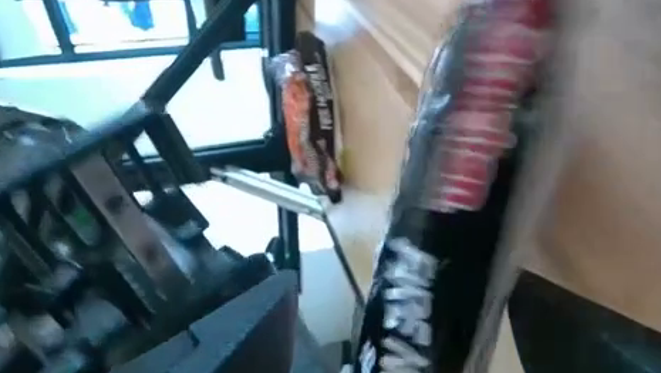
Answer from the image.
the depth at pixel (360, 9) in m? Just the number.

0.313

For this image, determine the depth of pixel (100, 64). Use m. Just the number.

3.507

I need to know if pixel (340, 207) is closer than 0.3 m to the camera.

nope

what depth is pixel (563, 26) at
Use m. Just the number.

0.077

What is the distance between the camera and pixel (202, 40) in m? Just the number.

0.484

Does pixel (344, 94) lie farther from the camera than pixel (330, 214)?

nope

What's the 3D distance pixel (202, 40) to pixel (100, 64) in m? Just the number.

3.474

